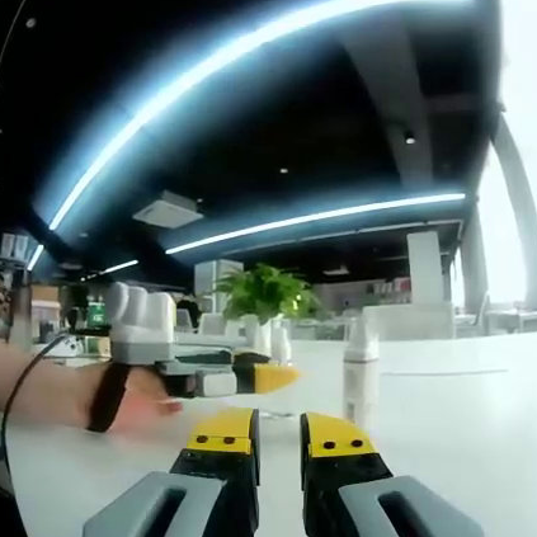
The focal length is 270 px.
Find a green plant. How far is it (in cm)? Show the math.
Pixel: (265, 291)
Opposite edges: (228, 299), (309, 285)
Apparent span = sqrt((309 - 228)**2 + (299 - 285)**2) = 82 px
Actual span ~ 30.3 cm
Distance from the camera = focal length * actual span / apparent span = 270 * 30.3 / 82 = 99.8 cm
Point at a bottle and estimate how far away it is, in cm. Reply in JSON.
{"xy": [361, 358], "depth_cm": 24.2}
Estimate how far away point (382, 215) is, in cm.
415.2
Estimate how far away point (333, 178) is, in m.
3.249
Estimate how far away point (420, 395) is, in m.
0.338
